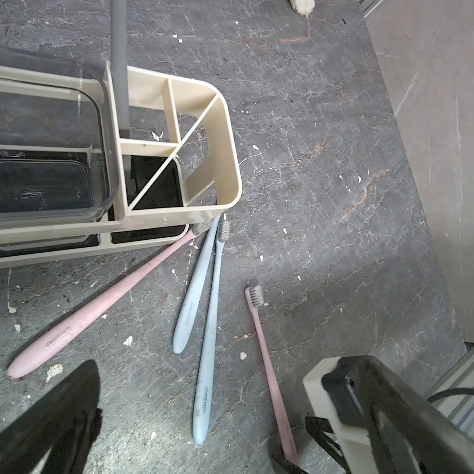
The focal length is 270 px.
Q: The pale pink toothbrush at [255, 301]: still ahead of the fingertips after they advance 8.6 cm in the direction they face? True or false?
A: true
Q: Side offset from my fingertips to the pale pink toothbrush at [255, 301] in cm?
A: right by 2.8 cm
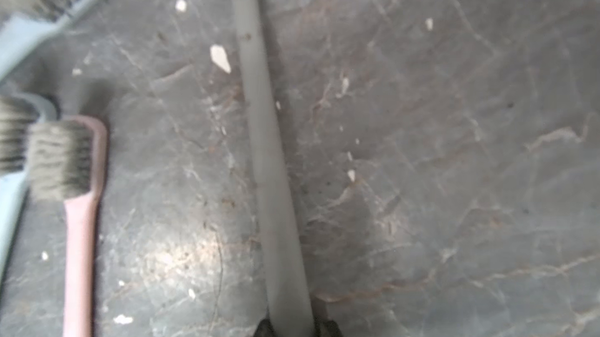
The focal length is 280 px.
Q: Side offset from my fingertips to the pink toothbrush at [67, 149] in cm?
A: left by 5.8 cm
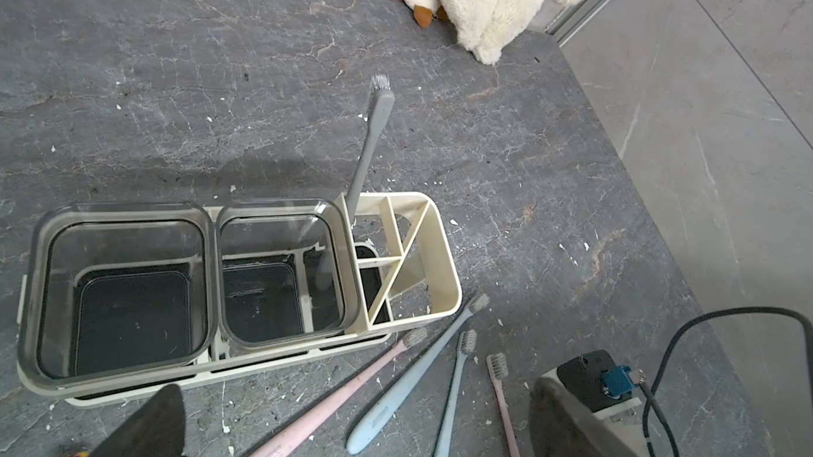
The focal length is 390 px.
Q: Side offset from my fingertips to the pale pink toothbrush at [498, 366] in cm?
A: right by 13.2 cm
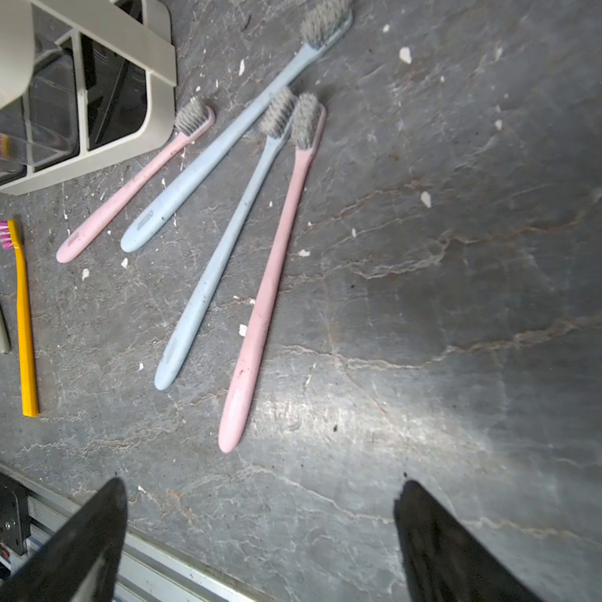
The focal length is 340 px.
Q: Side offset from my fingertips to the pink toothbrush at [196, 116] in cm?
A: left by 4.1 cm
